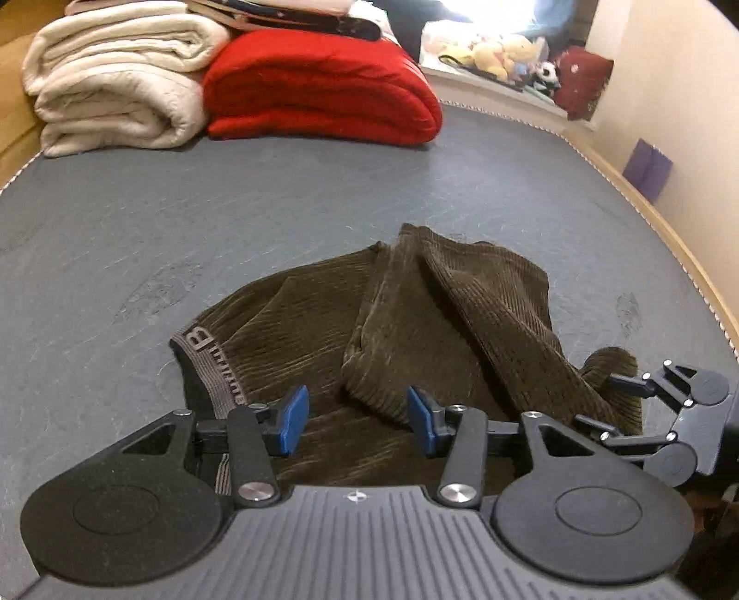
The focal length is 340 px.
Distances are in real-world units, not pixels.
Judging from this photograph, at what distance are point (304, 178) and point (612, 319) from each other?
659 mm

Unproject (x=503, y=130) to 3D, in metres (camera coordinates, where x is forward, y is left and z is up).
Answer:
(1.047, -0.492, 0.641)

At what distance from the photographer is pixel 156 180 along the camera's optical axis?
2.064ft

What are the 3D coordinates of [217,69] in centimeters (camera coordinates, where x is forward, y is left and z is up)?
(60.9, 34.7, 56.4)

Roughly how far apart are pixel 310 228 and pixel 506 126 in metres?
0.993

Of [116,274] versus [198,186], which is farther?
[198,186]

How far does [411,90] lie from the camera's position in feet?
2.329

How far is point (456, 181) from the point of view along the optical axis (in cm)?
73.8

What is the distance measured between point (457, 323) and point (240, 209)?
1.375 feet

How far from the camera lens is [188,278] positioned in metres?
0.457

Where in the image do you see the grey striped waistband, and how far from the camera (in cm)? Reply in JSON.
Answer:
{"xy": [208, 365], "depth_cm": 34.0}

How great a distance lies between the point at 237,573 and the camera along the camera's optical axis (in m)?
0.040

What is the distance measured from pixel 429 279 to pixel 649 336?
46.7 cm

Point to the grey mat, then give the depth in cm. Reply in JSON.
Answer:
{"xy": [278, 199], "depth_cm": 60.2}

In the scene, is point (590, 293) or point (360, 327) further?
point (590, 293)

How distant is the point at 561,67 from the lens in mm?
1089

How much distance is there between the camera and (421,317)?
1.358ft

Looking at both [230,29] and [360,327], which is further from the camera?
[230,29]

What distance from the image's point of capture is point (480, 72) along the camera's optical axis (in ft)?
3.882

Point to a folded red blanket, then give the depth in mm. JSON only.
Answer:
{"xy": [318, 87], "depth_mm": 678}
